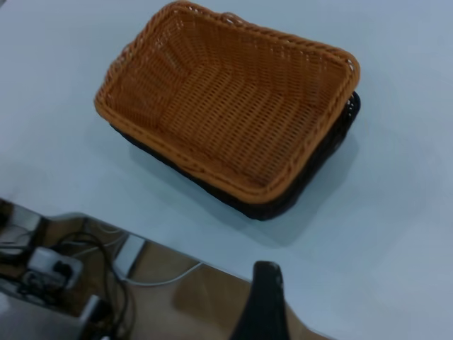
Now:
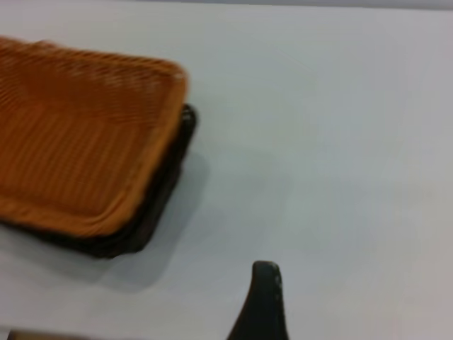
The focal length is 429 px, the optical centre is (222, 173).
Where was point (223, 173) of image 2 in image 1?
[370, 155]
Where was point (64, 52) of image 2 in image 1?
[245, 26]
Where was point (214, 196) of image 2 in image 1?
[357, 177]
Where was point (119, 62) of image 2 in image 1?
[295, 44]
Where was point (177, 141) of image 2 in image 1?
[335, 126]
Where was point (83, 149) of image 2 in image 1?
[246, 115]
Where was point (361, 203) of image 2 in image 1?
out of view
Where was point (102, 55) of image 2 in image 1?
[281, 35]
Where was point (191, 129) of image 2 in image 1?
[351, 117]
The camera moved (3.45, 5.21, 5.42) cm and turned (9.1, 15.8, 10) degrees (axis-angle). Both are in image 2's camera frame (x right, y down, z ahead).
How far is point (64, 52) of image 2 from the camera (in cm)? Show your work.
In image 1: (245, 26)
Lens distortion: small
Corrected for the turn = (245, 26) rotated by (-9.1, -15.8, -10) degrees = (107, 104)
Parallax in y = 104 − 52 = 52 px
Pixels from centre = 104 − 173 = -69 px
Depth = (focal length × move down − pixels from centre × move ahead) ÷ parallax = (429 × 5.21 − (-69) × 5.42) ÷ 52 = (2235.09 − (-373.98)) ÷ 52 = 2609.07 ÷ 52 = 50.2 cm
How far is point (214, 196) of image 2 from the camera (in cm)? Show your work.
In image 1: (357, 177)
Lens distortion: small
Corrected for the turn = (357, 177) rotated by (-9.1, -15.8, -10) degrees = (240, 231)
Parallax in y = 231 − 196 = 35 px
Pixels from centre = 231 − 173 = 58 px
Depth = (focal length × move down − pixels from centre × move ahead) ÷ parallax = (429 × 5.21 − 58 × 5.42) ÷ 35 = (2235.09 − 314.36) ÷ 35 = 1920.73 ÷ 35 = 54.9 cm
